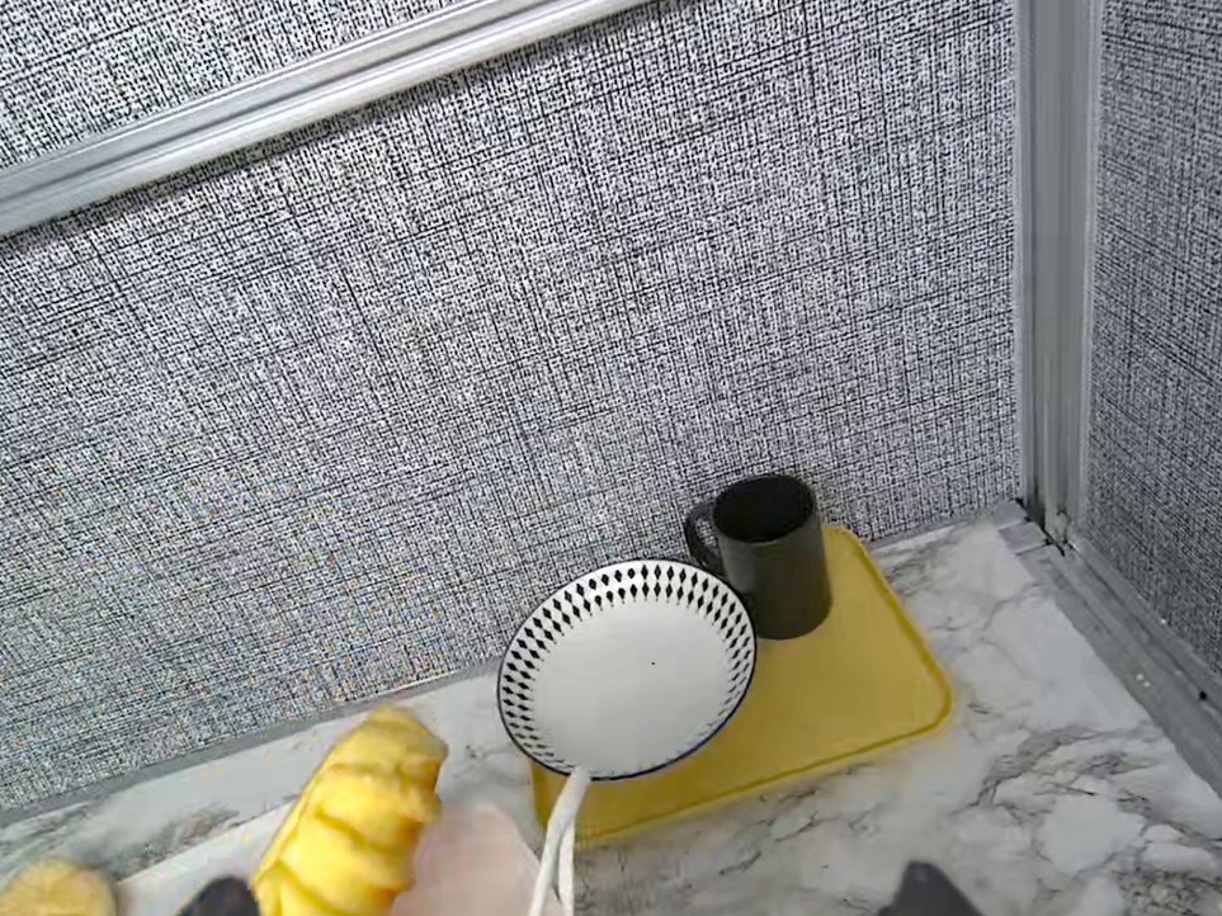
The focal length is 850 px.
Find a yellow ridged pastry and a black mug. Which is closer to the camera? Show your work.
Yellow ridged pastry: pixel (330, 876), depth ≈ 28.2 cm
Black mug: pixel (753, 506), depth ≈ 71.3 cm
Depths: 28.2 < 71.3
Closer to the camera: yellow ridged pastry
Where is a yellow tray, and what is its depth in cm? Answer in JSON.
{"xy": [845, 692], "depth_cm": 64.0}
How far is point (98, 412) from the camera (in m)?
0.664
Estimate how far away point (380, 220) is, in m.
0.609
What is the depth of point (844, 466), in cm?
75.0
